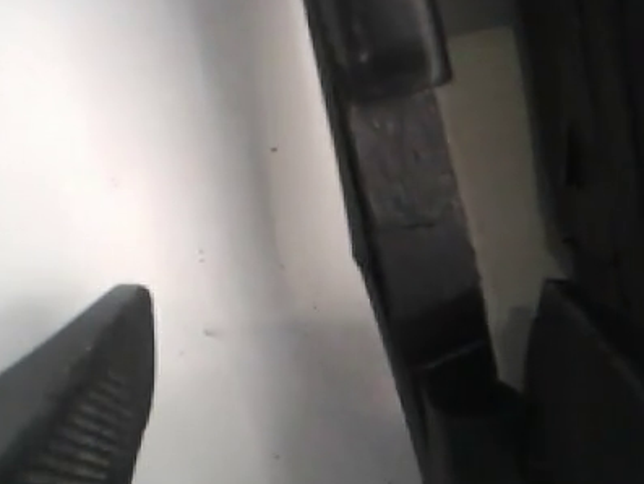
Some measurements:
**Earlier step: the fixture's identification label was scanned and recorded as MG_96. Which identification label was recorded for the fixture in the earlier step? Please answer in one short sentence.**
The fixture's identification label was recorded as MG_96.

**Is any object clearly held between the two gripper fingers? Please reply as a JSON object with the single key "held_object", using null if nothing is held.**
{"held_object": null}

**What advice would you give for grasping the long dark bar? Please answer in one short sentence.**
Align the fingers on opposite sides of the bar and close them gently to avoid scraping the surface behind it.

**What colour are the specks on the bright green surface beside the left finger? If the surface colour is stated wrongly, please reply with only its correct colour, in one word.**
White

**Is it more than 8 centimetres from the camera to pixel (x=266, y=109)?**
Yes

